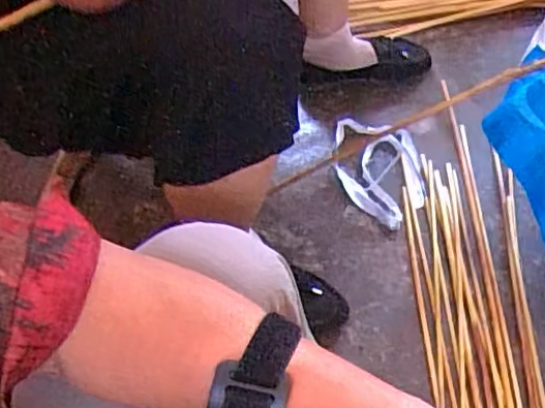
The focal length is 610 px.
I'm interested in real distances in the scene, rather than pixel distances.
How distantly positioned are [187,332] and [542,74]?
1.866 ft

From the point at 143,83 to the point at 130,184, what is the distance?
12.5cm

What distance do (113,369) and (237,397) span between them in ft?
0.202

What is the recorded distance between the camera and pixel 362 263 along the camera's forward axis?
85.9cm

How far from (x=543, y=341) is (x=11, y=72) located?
25.24 inches

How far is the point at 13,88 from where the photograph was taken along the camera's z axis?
0.606m

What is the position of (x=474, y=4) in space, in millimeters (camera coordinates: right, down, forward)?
(377, -365, 1153)

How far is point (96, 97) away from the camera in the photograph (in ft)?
1.950

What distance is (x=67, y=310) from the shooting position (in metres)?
0.292

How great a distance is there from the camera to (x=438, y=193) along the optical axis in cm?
89.5

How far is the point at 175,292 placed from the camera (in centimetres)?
30.7

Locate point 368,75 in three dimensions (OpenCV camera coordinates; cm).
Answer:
(16.5, -20.7, 104.8)

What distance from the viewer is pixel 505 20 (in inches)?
44.98

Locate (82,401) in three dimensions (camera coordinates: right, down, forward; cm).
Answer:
(-10.4, 11.3, 36.3)

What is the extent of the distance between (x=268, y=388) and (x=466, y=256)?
1.963ft

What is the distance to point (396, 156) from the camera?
0.963 meters

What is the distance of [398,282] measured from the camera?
0.824 m
